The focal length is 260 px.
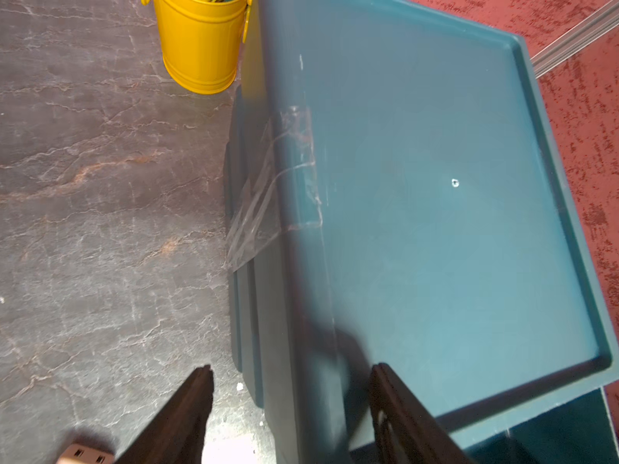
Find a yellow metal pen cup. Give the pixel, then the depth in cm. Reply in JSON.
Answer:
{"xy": [200, 44], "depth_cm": 26.3}

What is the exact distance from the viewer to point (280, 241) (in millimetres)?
100

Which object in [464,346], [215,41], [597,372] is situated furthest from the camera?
[215,41]

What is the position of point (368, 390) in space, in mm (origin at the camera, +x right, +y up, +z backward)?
(21, -55, -99)

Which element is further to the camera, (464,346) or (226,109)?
(226,109)

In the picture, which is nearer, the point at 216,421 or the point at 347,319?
the point at 347,319

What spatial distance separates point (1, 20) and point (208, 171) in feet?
0.857

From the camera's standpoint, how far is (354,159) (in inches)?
4.64

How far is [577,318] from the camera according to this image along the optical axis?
155 millimetres

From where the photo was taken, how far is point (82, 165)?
26.0 cm

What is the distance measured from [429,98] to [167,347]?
299mm

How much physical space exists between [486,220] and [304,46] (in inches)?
4.82

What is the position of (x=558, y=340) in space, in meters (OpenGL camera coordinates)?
(0.128, -0.053, -0.145)

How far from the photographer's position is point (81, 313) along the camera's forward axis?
23.6 cm

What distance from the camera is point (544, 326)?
0.473 ft

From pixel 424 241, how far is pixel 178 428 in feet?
0.371

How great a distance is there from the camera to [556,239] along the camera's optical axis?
0.163m

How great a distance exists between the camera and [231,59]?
304mm
